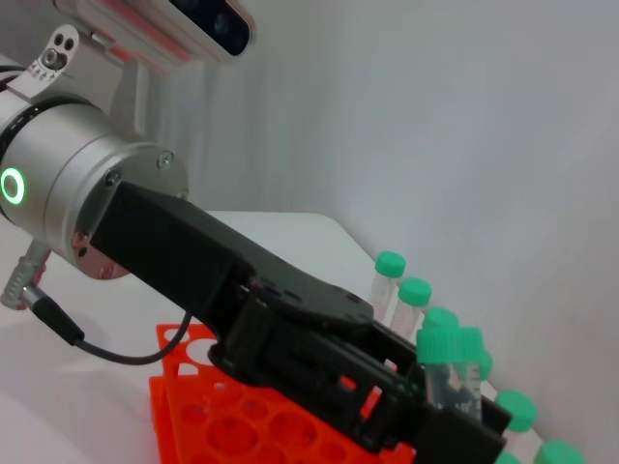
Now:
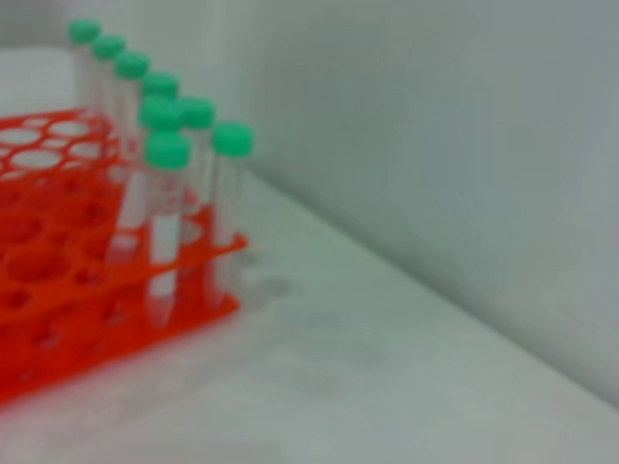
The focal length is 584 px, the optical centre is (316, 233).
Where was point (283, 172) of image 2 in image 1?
[544, 419]
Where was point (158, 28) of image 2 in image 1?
[434, 229]
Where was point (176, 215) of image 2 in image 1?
out of view
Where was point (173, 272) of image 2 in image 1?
out of view
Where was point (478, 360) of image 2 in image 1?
out of view
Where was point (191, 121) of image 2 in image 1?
[514, 423]
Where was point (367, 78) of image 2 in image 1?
out of view
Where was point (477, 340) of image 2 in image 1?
out of view
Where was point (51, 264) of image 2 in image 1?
out of view
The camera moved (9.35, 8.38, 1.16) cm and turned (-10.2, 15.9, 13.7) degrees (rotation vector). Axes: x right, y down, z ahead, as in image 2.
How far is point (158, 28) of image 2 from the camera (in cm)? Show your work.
Same point in image 1: (434, 229)
Lens distortion: small
Corrected for the turn = (434, 229) rotated by (10.2, -15.9, -13.7) degrees = (255, 116)
Parallax in x = 255 - 158 = 97 px
Pixels from centre = 255 - 316 = -61 px
Depth = (focal length * move right - pixels from centre * move ahead) / parallax = (584 * 9.35 - (-61) * 1.16) / 97 = (5460.4 - (-70.76)) / 97 = 5531.16 / 97 = 57.0 cm
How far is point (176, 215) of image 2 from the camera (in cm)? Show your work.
Same point in image 1: out of view, so can't triangulate
Estimated depth ≈ 29.6 cm
